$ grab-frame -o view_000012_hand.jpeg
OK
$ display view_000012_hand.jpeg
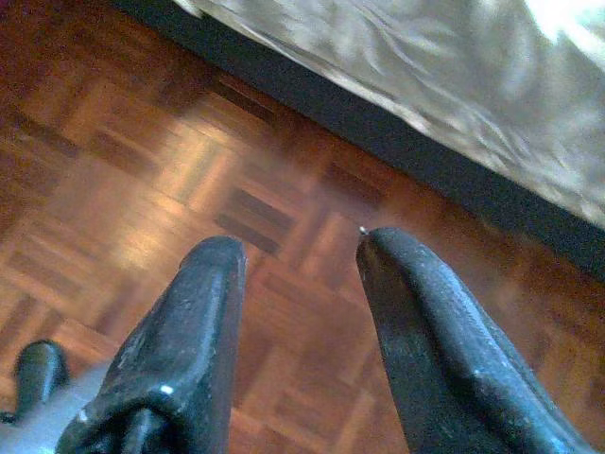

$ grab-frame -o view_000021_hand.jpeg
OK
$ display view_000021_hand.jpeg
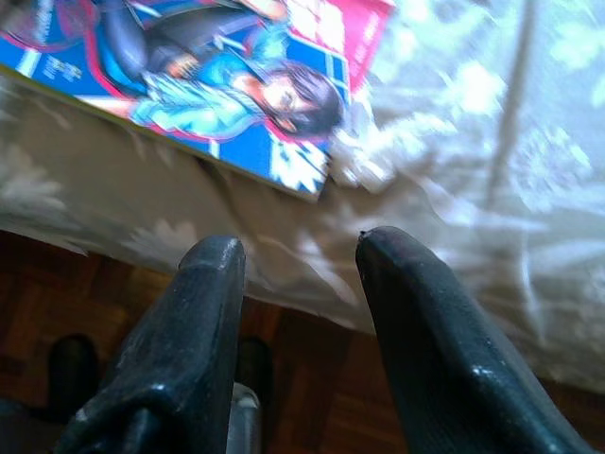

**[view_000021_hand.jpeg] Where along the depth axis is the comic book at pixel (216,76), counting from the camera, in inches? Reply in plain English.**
Somewhere near 9.3 in.

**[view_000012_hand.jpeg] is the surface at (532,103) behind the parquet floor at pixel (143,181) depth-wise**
no

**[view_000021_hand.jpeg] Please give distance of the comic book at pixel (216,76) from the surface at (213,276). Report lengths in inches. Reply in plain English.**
Close to 7.8 in.

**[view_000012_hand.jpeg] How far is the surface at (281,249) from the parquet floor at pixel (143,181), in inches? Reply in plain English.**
Roughly 10.7 in.

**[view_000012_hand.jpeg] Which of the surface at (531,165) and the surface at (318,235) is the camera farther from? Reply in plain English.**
The surface at (318,235), it's more distant.

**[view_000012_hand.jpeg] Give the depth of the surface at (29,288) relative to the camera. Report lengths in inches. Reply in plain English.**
It's about 25.4 in away.

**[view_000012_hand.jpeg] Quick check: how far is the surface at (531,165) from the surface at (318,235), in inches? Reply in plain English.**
Roughly 13.8 in in a straight line.

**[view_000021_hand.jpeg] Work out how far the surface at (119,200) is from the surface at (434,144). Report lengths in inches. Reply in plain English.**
Just about 8.6 in.

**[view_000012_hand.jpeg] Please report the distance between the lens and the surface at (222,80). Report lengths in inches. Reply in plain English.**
It's 27.1 in away.

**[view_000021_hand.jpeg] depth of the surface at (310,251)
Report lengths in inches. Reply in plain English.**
10.5 in.

